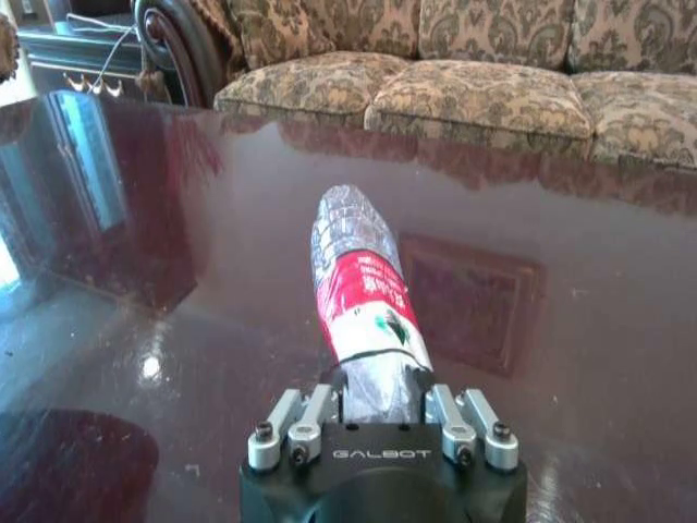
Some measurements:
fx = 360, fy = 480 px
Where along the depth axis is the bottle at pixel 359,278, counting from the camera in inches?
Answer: Roughly 7.8 inches.
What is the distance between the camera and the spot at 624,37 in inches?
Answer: Roughly 45.8 inches.
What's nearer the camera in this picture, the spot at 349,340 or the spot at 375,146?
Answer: The spot at 349,340.
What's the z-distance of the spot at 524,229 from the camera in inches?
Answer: Roughly 15.6 inches.
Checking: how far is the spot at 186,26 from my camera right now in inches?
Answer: Roughly 46.0 inches.
